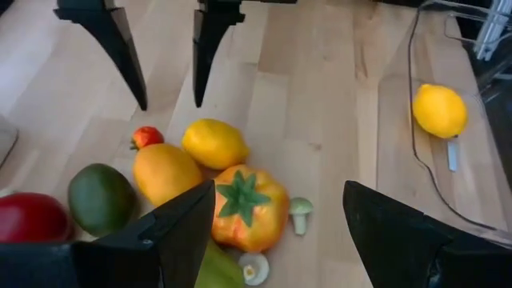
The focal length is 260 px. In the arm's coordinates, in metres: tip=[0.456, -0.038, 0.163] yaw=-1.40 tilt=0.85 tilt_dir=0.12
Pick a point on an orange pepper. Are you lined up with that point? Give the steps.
Orange pepper: pixel (248, 206)
Going straight down, the gripper lands at: (262, 238)
Gap right in the image ≈ -0.012 m
Gap up in the image ≈ 0.024 m
Image right, in the arm's axes = (cos(yaw), sin(yaw)) = (cos(-1.40), sin(-1.40)) = (0.170, -0.985)
Image up, in the arm's axes = (-sin(yaw), cos(yaw)) = (0.985, 0.170)
Move = gap right * image right + gap up * image up = -0.012 * (0.170, -0.985) + 0.024 * (0.985, 0.170) = (0.022, 0.016) m
Goal = tip + move = (0.456, -0.038) + (0.022, 0.016) = (0.478, -0.022) m
Length of the move = sqrt(0.022^2 + 0.016^2) = 0.027 m
Lined up (within 0.02 m)? 0.027 >= 0.02, so no
